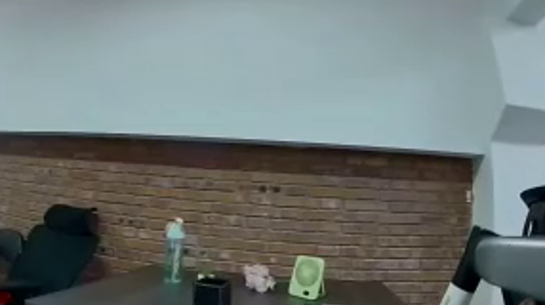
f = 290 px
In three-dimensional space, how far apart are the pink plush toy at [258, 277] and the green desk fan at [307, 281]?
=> 211 millimeters
